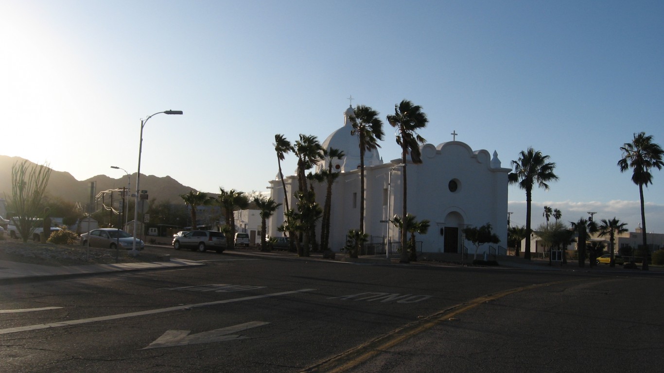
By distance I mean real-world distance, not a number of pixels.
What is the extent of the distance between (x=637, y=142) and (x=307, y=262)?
111ft

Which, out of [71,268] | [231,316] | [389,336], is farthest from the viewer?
[71,268]

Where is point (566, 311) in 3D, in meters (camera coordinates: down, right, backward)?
(2.89, 5.42, -12.85)

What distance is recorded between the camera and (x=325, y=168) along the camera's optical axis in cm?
5922

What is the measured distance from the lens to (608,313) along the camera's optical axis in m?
12.5

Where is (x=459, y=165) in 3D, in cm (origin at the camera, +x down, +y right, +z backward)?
(-191, 1151, -5022)

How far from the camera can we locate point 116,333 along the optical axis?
8461 millimetres

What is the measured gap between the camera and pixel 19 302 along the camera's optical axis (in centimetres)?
1159

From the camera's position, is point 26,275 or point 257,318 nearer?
point 257,318

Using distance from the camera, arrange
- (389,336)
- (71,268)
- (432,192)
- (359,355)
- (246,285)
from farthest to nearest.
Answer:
(432,192)
(71,268)
(246,285)
(389,336)
(359,355)

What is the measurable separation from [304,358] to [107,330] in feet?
11.6

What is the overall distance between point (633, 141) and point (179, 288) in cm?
4671

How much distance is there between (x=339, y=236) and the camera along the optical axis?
55.6m

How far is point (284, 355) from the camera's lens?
724cm

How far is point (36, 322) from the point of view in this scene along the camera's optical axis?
912 centimetres

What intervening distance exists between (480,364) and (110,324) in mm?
6001

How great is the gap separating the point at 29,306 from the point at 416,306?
8.21 m

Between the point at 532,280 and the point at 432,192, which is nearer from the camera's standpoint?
the point at 532,280

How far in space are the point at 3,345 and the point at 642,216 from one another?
5350 cm

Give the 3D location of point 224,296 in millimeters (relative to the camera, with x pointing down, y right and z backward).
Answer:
(2726, -2678, -13797)

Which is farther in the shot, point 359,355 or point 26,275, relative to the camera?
point 26,275

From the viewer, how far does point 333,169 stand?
5912cm

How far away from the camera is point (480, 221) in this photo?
50.0 metres
